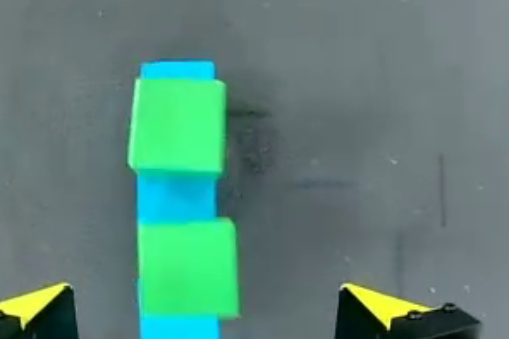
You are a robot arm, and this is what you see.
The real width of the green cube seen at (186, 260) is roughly 3 centimetres.
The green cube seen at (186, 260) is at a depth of 11 centimetres.
